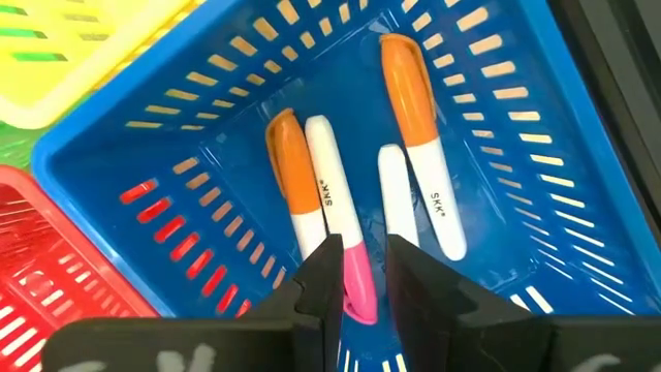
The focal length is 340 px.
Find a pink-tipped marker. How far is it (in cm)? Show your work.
Position in the image: (362, 308)
Opposite edges: (319, 116), (365, 323)
Span in the image = √((365 − 319)² + (323 − 116)²) = 212 px
Physical span ≈ 8.5 cm
Distance from the camera = focal length × physical span ÷ span in the image = 340 × 8.5 ÷ 212 = 13.6 cm
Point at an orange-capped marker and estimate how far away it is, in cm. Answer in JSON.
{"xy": [285, 138], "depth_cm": 12.0}
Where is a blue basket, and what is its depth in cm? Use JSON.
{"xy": [163, 134], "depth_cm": 10.5}
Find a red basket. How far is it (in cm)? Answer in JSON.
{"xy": [63, 285], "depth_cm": 15.2}
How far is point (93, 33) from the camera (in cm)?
10.9
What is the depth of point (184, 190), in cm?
11.2
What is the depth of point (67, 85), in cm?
7.3
